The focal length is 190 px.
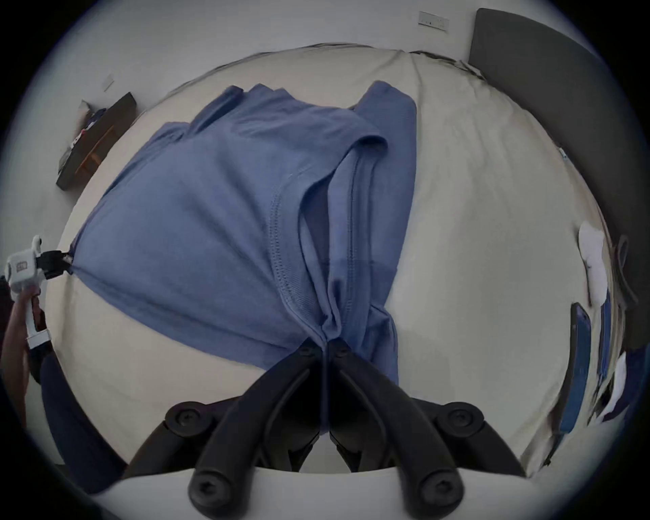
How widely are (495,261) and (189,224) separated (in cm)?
27.6

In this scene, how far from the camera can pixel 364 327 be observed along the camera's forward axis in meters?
0.116

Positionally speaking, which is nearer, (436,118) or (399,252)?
(399,252)

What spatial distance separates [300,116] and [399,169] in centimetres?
12.0

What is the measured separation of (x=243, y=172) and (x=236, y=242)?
0.225ft

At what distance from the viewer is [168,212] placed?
156 mm

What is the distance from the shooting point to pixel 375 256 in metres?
0.131

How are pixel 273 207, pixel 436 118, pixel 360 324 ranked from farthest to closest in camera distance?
pixel 436 118 > pixel 273 207 > pixel 360 324

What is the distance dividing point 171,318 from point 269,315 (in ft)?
0.350

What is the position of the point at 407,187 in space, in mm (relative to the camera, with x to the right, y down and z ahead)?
(69, -61, 144)

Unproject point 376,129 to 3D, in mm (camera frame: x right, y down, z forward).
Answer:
(48, -123, 150)

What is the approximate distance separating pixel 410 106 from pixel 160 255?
320mm

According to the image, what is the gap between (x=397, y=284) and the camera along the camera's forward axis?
13.4cm

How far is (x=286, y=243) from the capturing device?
12.6 cm

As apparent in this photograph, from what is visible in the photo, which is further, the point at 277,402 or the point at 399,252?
the point at 399,252

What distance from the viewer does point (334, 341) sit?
0.101 meters

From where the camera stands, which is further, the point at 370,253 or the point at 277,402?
the point at 370,253

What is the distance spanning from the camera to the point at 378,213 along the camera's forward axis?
0.451 feet

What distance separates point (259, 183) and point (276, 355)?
0.139m

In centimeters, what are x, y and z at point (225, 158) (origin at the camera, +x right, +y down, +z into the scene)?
(-10.1, -10.4, 16.3)

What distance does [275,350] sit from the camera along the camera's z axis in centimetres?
12.9

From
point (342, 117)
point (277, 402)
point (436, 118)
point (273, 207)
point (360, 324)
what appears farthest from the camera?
point (436, 118)

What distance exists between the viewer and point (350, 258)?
12.2cm
